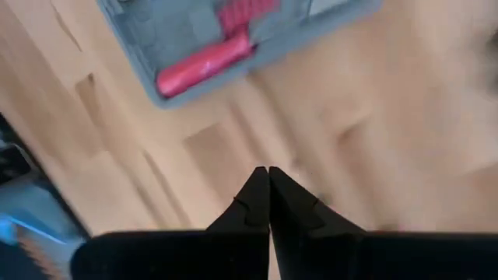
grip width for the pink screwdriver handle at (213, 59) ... 0.023 metres
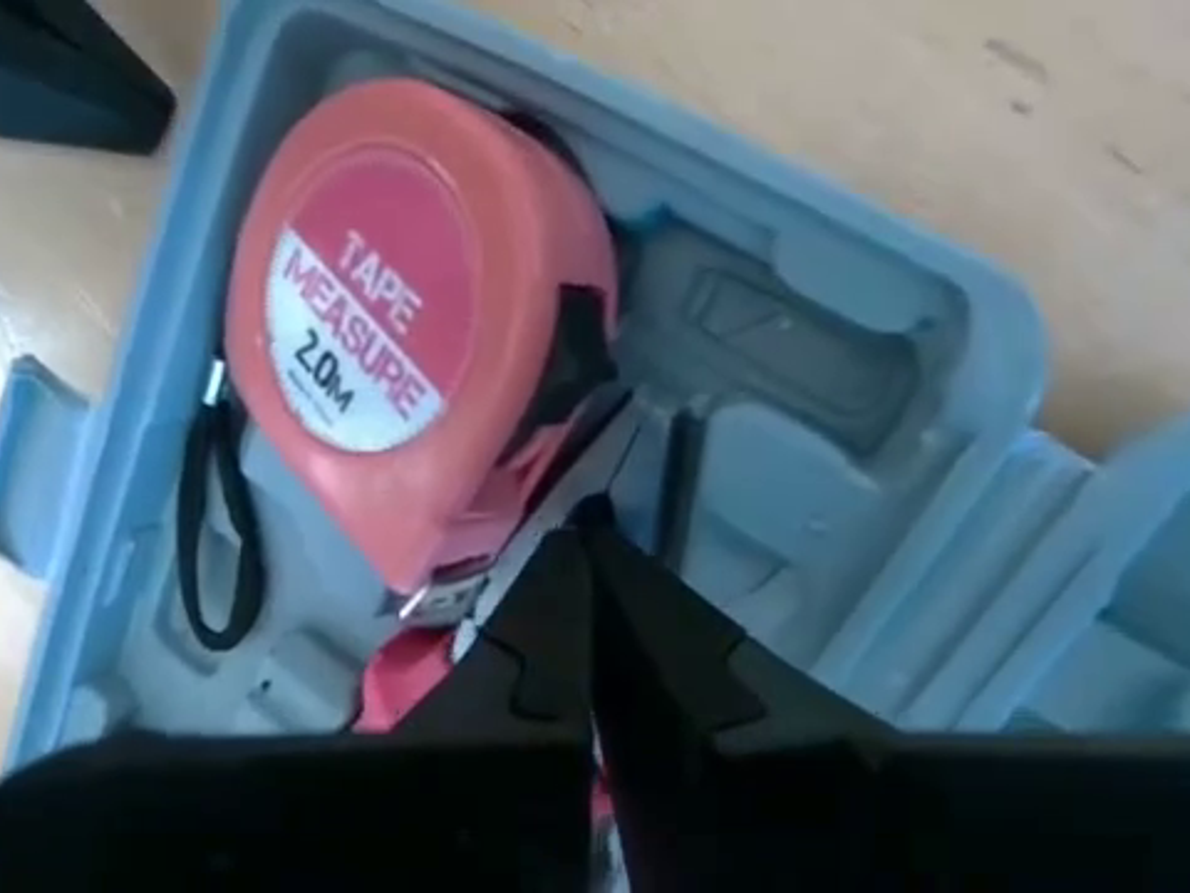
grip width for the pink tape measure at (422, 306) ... 0.055 metres
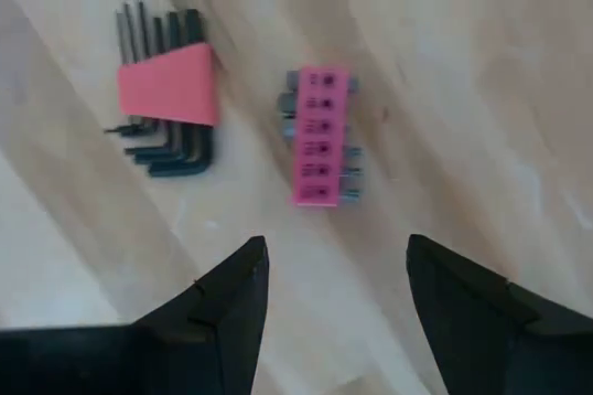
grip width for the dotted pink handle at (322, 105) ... 0.018 metres
